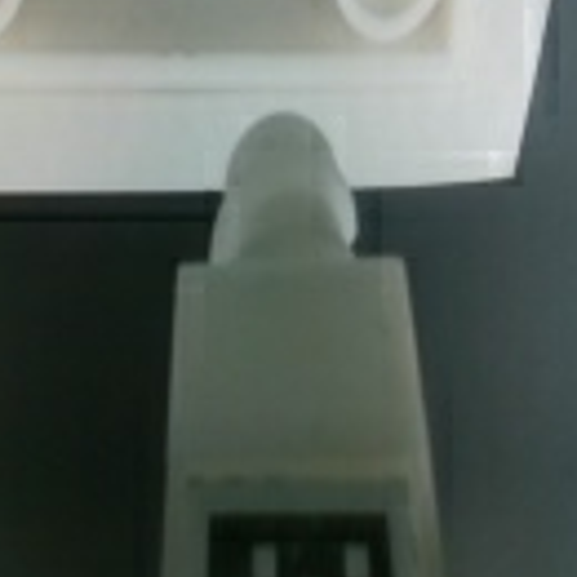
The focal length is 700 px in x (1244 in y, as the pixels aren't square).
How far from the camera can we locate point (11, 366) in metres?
0.274

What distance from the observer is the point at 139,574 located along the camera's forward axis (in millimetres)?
330

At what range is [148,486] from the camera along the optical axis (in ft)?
1.008

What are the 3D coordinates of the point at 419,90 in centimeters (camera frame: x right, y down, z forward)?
(3.8, -3.3, 20.9)

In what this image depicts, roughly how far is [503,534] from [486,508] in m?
0.017

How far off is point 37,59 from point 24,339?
94 millimetres

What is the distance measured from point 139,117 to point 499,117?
0.108 metres

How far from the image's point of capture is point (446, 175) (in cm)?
22.2

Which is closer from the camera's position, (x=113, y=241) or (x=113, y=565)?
(x=113, y=241)

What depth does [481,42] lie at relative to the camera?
0.672 feet

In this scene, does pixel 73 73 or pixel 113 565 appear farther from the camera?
pixel 113 565

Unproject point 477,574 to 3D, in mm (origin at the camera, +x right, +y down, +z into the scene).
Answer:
(93, 80, 355)

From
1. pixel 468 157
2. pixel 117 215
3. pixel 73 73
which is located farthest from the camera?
pixel 117 215

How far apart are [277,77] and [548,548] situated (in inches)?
8.79

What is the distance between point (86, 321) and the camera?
0.880 feet

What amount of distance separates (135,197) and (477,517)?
7.34 inches

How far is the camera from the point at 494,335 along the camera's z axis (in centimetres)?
29.2

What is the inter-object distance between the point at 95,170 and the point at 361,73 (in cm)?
8.1

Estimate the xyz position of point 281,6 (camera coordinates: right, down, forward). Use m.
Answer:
(-0.002, -0.048, 0.212)

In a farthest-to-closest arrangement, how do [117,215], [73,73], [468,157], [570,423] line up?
[570,423], [117,215], [468,157], [73,73]

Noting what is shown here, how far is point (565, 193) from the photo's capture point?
267 mm

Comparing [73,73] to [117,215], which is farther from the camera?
[117,215]

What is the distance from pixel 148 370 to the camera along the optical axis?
0.281 m
